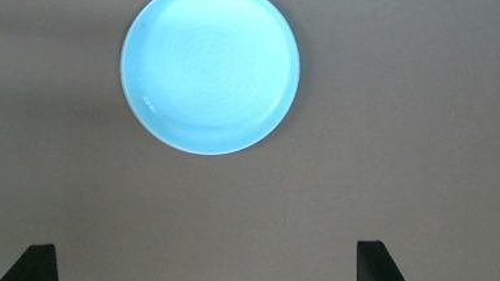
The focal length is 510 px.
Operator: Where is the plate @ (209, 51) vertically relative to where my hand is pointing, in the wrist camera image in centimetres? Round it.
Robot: 3 centimeters up.
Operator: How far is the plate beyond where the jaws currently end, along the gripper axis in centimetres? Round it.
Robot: Approx. 38 centimeters.
